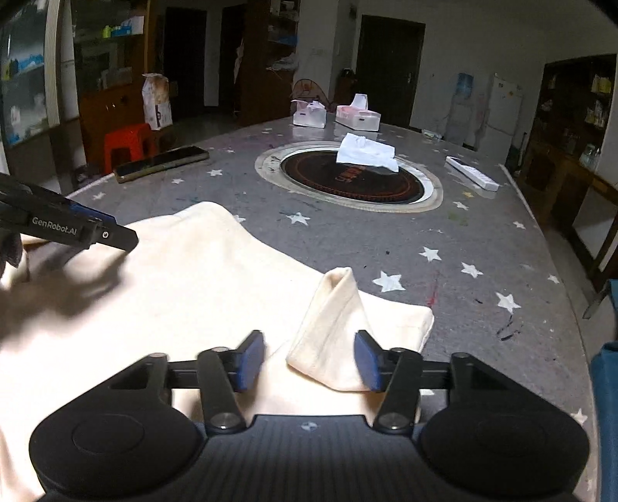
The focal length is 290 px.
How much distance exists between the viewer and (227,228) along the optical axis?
260 millimetres

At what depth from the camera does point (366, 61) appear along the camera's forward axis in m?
3.71

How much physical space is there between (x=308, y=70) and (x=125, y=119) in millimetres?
2859

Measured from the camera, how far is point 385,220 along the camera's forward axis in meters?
0.32

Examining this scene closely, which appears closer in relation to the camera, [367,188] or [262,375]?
[262,375]

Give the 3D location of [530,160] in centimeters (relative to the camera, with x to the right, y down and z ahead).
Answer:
(193.8, -93.3, 181.9)

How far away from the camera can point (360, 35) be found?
3476mm

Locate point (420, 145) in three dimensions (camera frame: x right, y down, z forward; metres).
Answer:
(0.301, -0.328, 0.685)

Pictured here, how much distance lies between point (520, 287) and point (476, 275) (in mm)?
61

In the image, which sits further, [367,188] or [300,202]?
[367,188]

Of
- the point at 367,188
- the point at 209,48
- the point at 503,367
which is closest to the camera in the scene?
the point at 503,367

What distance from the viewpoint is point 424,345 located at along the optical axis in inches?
6.91

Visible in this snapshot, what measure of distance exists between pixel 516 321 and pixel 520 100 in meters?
4.51

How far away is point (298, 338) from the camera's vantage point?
5.85 inches

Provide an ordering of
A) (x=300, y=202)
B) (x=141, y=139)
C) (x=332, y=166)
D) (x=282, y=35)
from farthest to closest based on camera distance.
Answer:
(x=282, y=35)
(x=141, y=139)
(x=332, y=166)
(x=300, y=202)

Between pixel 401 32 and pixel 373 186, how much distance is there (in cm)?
477.6

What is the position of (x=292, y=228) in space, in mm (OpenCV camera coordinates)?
(-16, -39, 287)

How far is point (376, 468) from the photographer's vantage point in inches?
1.63

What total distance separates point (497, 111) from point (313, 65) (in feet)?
8.98

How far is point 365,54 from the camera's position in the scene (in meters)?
3.65

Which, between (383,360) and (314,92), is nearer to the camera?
(383,360)

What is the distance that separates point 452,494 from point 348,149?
1.857 ft

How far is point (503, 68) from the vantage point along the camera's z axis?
2.79m
